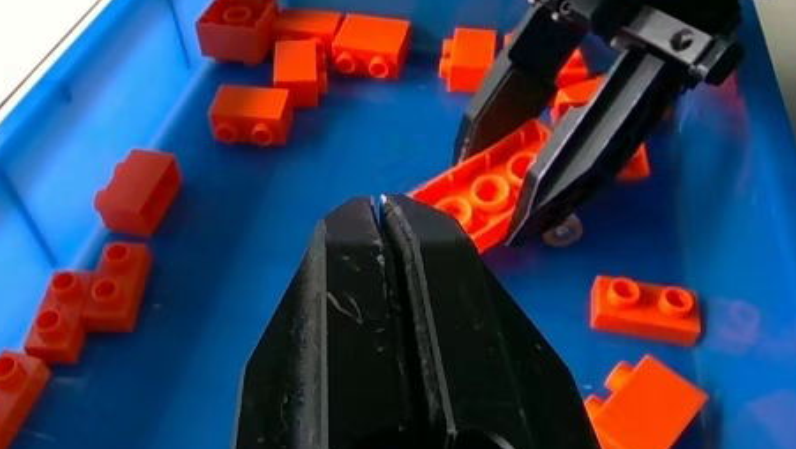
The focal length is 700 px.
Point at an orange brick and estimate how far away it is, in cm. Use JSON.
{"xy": [300, 60], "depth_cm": 30.0}
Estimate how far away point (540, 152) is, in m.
0.22
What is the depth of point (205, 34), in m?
0.32
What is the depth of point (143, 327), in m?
0.23
